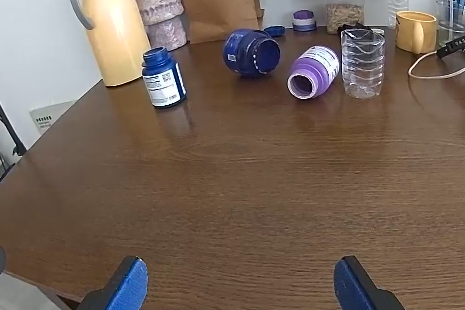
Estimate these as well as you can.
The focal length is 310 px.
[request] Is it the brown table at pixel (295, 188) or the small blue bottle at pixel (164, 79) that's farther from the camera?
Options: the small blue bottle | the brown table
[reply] the small blue bottle
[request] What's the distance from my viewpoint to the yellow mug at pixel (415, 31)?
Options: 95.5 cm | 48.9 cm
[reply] 48.9 cm
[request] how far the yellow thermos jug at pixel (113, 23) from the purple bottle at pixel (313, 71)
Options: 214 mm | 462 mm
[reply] 462 mm
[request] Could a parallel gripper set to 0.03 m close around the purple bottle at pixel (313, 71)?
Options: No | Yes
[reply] No
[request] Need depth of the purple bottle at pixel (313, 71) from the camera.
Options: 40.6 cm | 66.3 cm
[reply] 40.6 cm
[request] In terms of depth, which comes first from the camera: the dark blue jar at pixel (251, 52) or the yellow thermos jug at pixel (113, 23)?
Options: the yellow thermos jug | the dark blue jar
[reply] the dark blue jar
